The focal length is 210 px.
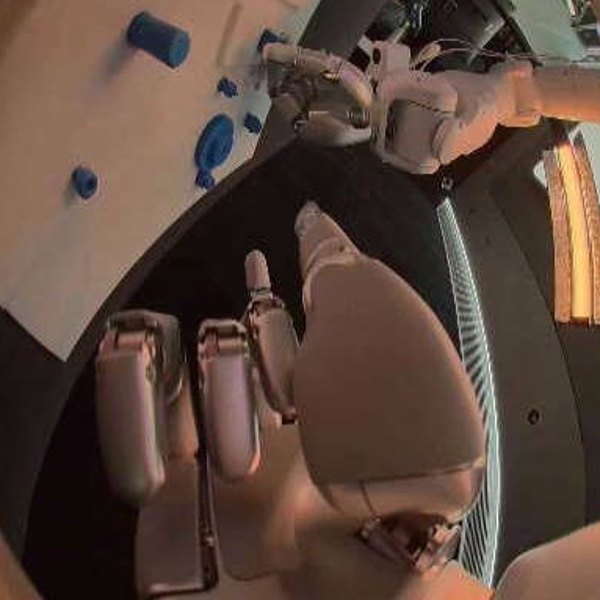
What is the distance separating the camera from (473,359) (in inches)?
48.66

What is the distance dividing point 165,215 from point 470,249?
2322 millimetres

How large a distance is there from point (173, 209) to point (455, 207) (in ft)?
9.100

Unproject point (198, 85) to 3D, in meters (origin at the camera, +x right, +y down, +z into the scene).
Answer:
(-0.095, -0.155, 0.143)

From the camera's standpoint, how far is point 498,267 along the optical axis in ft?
4.218

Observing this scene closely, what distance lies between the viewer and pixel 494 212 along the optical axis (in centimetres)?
147.9

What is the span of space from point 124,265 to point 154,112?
13.6cm

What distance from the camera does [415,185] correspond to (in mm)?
2077

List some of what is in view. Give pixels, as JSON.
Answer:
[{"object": "task board", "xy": [38, 284]}]

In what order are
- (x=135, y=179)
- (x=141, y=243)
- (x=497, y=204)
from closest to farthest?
(x=135, y=179) → (x=141, y=243) → (x=497, y=204)

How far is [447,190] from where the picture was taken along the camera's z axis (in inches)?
81.84

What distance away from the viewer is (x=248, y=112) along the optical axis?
25.8 cm

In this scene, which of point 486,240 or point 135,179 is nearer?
point 135,179

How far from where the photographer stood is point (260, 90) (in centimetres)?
24.2

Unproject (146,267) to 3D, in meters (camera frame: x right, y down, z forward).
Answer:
(-0.219, -0.037, 0.257)

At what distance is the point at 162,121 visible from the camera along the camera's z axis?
0.133 meters

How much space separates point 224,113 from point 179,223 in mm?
145
